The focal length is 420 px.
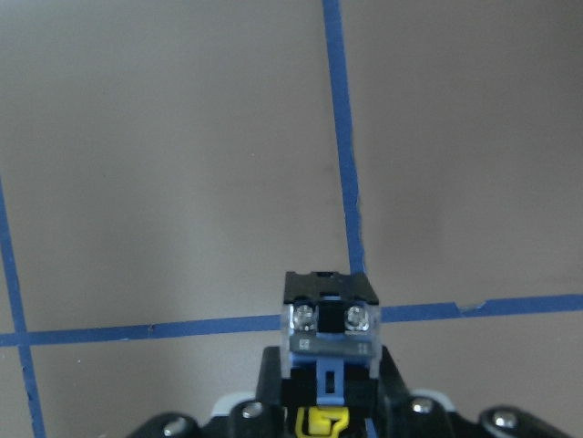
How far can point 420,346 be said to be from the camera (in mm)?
253

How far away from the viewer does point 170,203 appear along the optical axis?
0.270 meters

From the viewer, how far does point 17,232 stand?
0.954 ft

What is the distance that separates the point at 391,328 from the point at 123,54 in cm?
23.8

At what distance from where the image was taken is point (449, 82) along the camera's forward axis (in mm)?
236

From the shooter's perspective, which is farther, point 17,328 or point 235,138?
point 17,328

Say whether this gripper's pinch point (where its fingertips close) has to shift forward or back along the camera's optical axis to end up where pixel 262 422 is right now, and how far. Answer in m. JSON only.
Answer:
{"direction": "back", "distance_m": 0.053}

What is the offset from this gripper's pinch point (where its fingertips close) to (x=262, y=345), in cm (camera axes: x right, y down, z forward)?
(-3.1, 2.2, 10.9)

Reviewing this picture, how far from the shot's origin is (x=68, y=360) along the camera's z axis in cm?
29.4

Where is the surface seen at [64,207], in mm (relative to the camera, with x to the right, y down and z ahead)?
(-153, -9, 283)

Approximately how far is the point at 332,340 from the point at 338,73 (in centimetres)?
17.0

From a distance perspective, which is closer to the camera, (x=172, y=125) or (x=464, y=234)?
(x=464, y=234)

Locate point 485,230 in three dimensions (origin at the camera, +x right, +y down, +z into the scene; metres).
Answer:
(0.110, 0.006, 0.240)

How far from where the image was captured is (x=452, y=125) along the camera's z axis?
0.238 meters

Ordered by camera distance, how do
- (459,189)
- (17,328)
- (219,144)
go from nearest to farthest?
1. (459,189)
2. (219,144)
3. (17,328)

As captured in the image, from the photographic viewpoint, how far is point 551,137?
0.230 meters

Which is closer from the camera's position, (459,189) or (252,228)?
(459,189)

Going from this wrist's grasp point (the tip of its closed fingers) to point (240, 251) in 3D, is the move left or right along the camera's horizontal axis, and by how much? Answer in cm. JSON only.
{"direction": "left", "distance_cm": 4.5}

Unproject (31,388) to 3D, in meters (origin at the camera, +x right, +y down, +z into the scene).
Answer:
(-0.187, 0.120, 0.301)

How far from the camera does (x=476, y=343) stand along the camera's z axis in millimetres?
247

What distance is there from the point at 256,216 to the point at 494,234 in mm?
139

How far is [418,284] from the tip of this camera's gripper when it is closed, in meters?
0.110

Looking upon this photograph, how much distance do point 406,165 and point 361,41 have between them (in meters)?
0.075

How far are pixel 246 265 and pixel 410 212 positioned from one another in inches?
4.13

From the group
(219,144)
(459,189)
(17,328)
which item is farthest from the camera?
(17,328)

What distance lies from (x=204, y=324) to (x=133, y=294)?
0.172 feet

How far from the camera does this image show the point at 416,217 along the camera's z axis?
0.246 metres
